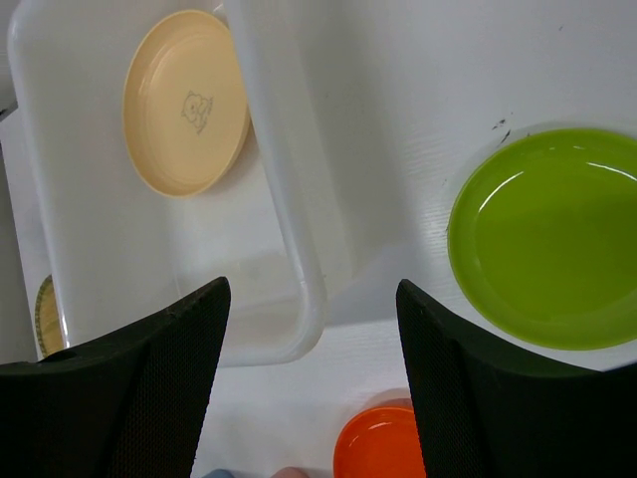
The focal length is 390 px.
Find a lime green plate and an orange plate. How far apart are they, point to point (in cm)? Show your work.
Lime green plate: pixel (542, 224), depth ≈ 28.0 cm
Orange plate: pixel (376, 445), depth ≈ 35.5 cm
Offset in the image plane ≈ 22.9 cm
Depth offset = 35.5 - 28.0 = 7.5 cm
Distance = √(offset in the image plane² + depth offset²) = √(22.9² + 7.5²) = 24.1 cm
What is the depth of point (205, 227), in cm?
45.4
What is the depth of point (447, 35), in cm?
31.0
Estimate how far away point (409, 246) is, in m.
0.337
